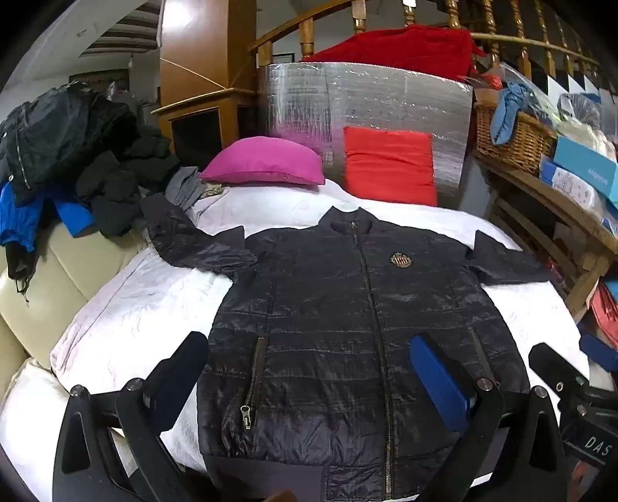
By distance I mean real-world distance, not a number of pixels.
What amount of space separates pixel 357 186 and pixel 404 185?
185mm

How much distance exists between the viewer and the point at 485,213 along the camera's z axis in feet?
3.151

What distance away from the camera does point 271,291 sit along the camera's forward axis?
14.97 inches

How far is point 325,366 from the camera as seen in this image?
273 millimetres

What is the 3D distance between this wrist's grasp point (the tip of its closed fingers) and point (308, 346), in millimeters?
182

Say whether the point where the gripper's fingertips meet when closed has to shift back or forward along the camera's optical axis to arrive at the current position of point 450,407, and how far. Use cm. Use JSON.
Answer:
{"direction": "back", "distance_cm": 6.9}

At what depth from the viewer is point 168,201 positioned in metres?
0.536

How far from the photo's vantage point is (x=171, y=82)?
0.644 m

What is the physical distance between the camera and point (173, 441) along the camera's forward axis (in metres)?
0.200

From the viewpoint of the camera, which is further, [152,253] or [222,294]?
[152,253]

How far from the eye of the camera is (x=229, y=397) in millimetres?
235

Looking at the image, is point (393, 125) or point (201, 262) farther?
point (393, 125)

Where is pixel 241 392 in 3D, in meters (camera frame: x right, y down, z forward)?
(-0.078, 0.149, 0.242)

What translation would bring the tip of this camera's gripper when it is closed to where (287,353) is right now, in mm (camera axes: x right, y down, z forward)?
(-26, 79, 159)

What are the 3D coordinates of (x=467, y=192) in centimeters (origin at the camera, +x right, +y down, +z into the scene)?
(78.6, -35.9, 93.9)

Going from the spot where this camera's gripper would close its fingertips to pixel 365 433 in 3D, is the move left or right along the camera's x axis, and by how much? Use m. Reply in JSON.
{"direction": "right", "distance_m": 0.061}

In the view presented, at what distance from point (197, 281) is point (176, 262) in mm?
95

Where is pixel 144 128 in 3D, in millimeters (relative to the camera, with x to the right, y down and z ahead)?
(-496, -413, 501)

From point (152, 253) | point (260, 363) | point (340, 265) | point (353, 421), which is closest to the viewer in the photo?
point (353, 421)

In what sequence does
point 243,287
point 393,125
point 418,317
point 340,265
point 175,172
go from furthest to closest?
point 393,125
point 175,172
point 340,265
point 243,287
point 418,317

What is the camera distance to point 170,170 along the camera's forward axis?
60.1 cm

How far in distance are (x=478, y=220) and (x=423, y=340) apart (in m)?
0.853

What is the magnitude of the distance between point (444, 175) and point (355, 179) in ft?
1.523

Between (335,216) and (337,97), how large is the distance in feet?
1.973

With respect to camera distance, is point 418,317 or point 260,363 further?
point 418,317

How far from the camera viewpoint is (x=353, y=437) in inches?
7.87

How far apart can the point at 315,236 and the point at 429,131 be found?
769mm
